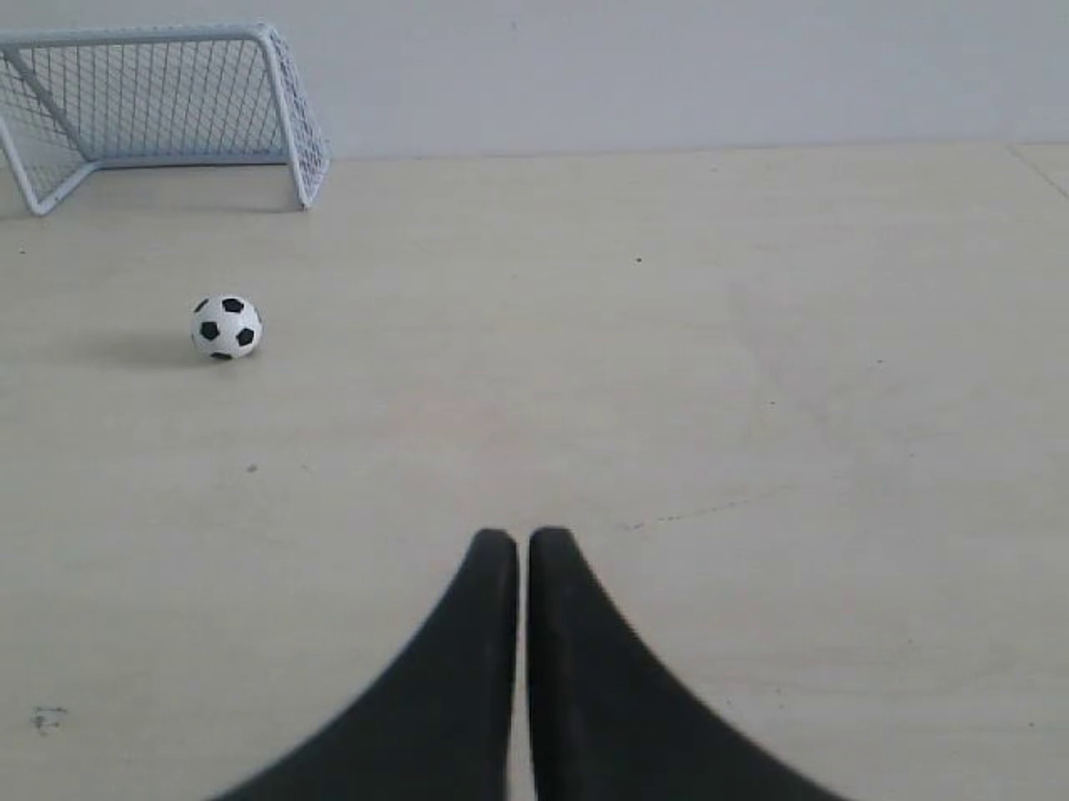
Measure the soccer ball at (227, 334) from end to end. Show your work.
Physical size ≈ 3.3 cm
Edges: (227, 296), (227, 359)
Size in pixels = 359 - 296 = 63 px
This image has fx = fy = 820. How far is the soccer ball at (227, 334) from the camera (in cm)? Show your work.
Distance = focal length × physical size / size in pixels = 820 × 3.3 / 63 = 43.0 cm
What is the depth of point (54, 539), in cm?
35.3
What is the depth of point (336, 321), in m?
0.478
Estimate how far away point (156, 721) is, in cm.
28.6
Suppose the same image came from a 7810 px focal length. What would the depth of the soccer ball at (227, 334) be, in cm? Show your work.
Distance = focal length × physical size / size in pixels = 7810 × 3.3 / 63 = 409.1 cm
